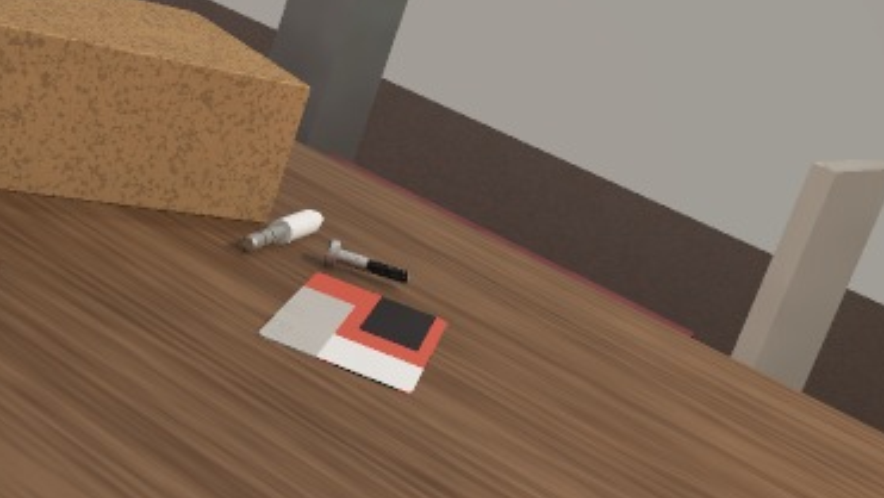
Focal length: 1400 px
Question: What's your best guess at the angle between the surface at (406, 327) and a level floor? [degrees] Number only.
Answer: 0

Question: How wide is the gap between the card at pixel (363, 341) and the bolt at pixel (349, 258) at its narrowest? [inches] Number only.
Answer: 0.3

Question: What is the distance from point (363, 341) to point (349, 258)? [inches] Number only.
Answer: 2.8

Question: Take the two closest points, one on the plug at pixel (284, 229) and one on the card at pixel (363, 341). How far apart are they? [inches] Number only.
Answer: 0.8

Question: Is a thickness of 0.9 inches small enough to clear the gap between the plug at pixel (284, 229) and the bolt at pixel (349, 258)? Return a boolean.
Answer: false

